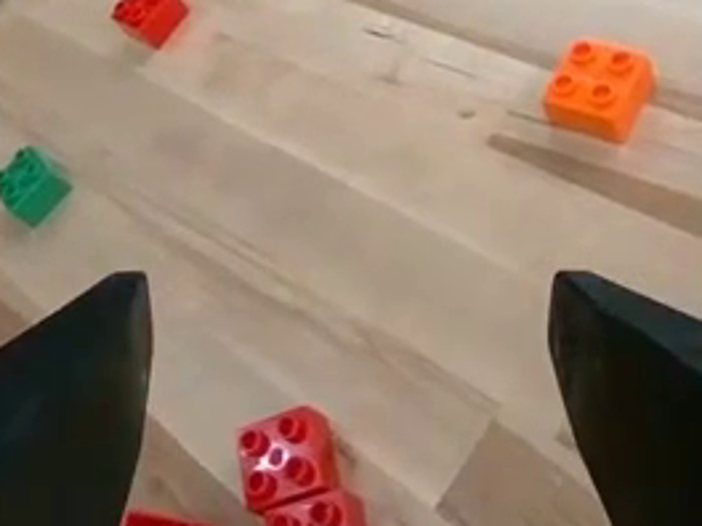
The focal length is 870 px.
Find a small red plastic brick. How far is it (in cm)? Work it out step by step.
Pixel: (291, 471)
Opposite edges: (241, 472), (334, 441)
Apparent size = sqrt((334 - 241)^2 + (472 - 441)^2) = 98 px
Physical size: about 3.7 cm
Depth = focal length * physical size / apparent size = 870 * 3.7 / 98 = 32.8 cm
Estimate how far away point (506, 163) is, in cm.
36.3
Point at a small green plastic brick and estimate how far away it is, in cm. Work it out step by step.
Pixel: (30, 184)
Opposite edges: (7, 162), (54, 209)
Apparent size = sqrt((54 - 7)^2 + (209 - 162)^2) = 66 px
Physical size: about 3.8 cm
Depth = focal length * physical size / apparent size = 870 * 3.8 / 66 = 50.1 cm
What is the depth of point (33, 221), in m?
0.476
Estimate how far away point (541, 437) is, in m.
0.301
